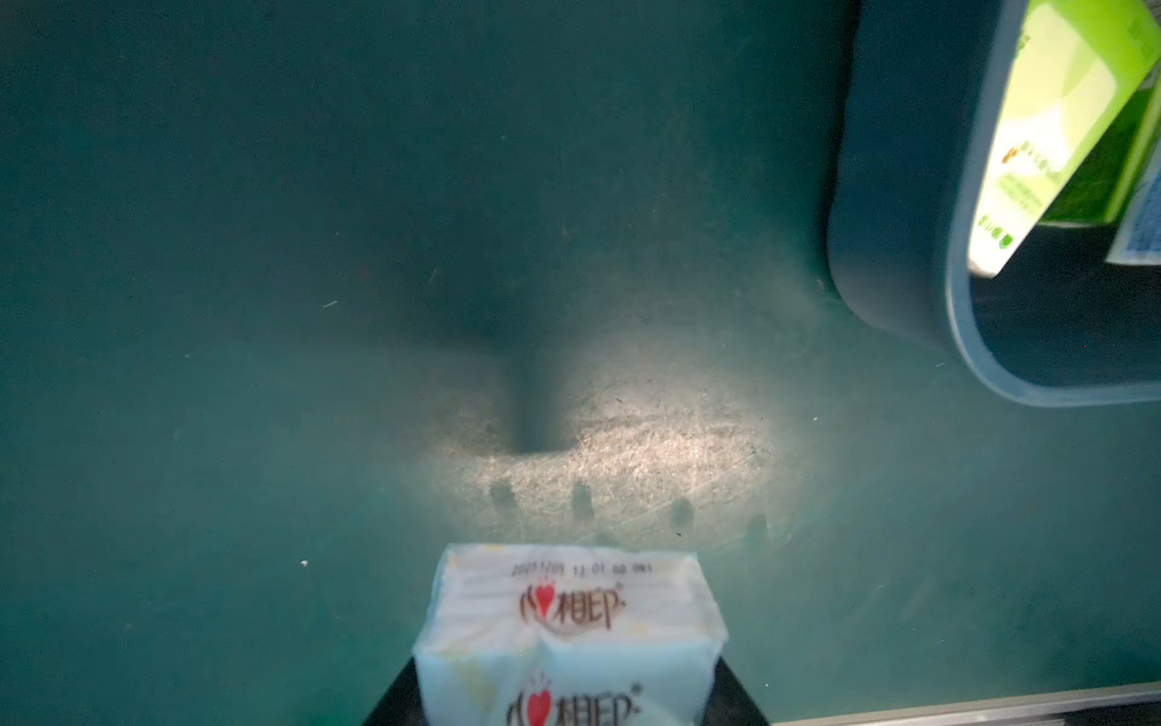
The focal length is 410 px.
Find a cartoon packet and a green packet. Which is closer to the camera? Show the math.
Cartoon packet: at (578, 636), depth ~ 6.6 cm
Green packet: at (1042, 144), depth ~ 12.3 cm
Comparison: 6.6 < 12.3
Answer: cartoon packet
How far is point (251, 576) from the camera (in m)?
0.185
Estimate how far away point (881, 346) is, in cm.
17.5
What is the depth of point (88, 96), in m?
0.123
